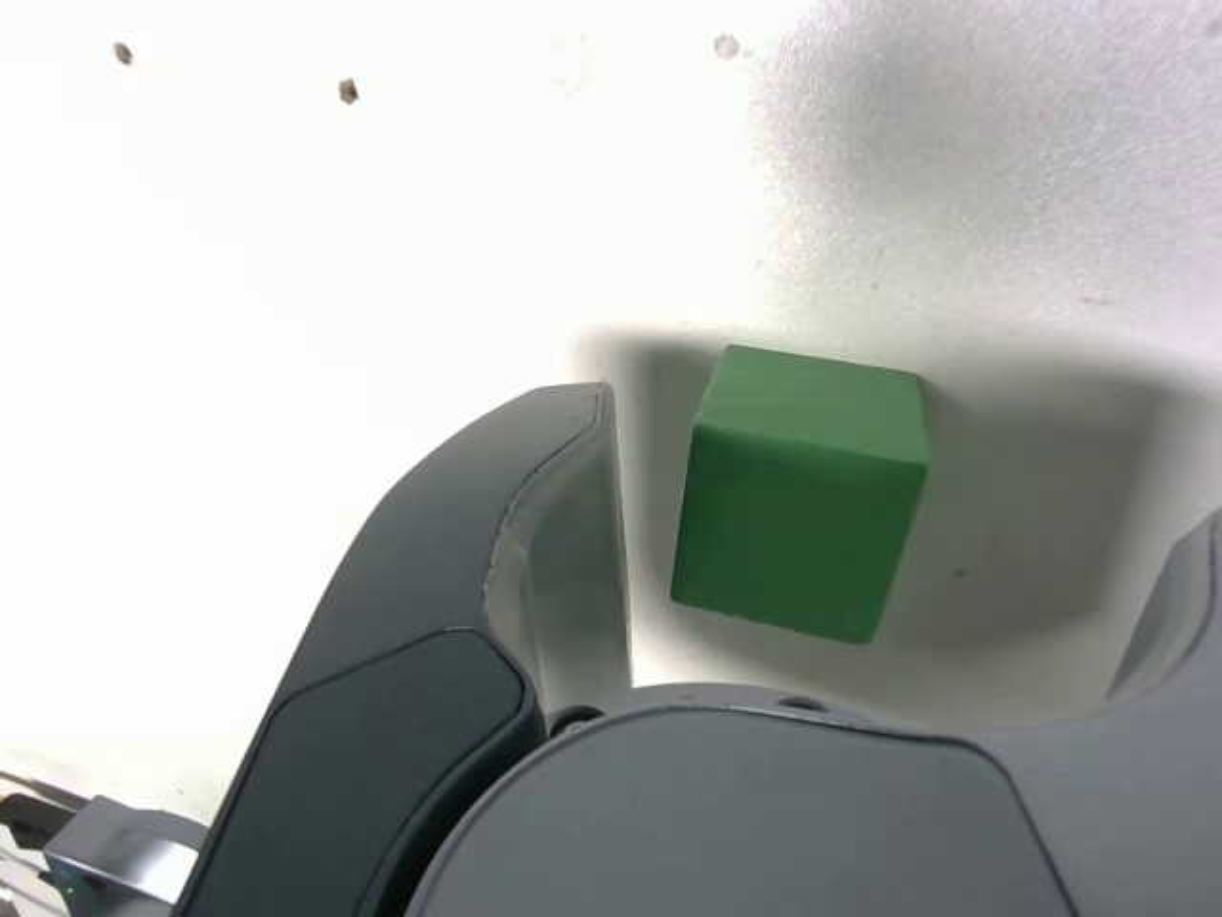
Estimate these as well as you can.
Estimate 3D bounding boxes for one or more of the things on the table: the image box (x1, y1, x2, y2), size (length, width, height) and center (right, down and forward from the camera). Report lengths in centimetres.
- green cube: [672, 346, 930, 644], [4.0, 3.9, 4.0], [3.7, 0.4, 14.9] cm

